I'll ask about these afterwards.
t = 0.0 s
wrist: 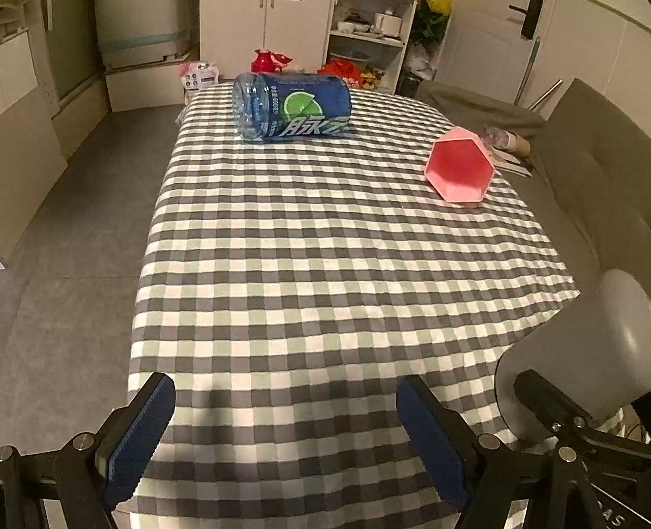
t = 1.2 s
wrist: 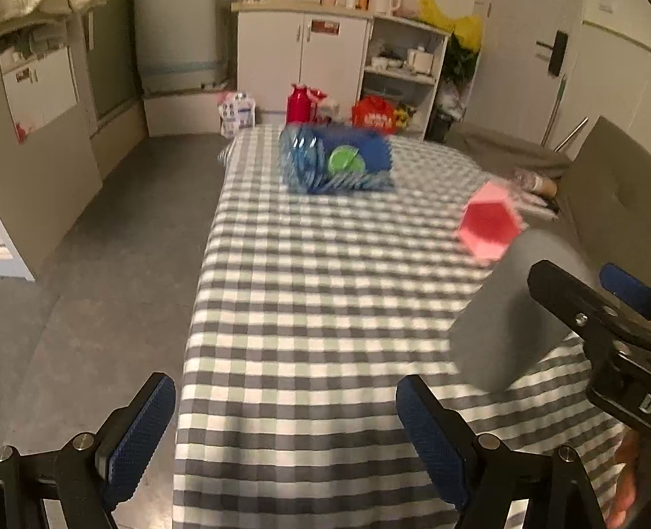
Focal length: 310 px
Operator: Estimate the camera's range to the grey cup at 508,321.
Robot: 15.8cm
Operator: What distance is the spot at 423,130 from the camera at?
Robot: 191.3cm
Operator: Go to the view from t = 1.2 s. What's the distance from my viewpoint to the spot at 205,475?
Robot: 13.1cm
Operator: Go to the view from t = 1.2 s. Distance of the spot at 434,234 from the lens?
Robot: 31.3cm
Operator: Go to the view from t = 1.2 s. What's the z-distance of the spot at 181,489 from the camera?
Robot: 12.2cm
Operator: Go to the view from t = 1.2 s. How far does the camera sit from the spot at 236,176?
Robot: 33.8cm
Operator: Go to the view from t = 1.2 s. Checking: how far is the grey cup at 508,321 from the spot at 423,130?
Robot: 206.9cm
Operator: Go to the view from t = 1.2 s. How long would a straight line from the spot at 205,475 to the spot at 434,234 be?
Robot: 29.2cm
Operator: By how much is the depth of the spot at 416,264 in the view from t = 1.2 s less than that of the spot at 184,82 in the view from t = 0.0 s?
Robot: 107.7cm
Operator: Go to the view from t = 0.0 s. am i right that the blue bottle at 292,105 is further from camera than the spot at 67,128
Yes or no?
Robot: No
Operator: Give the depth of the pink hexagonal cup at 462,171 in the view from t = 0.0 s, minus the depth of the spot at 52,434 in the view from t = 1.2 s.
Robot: -17.8cm
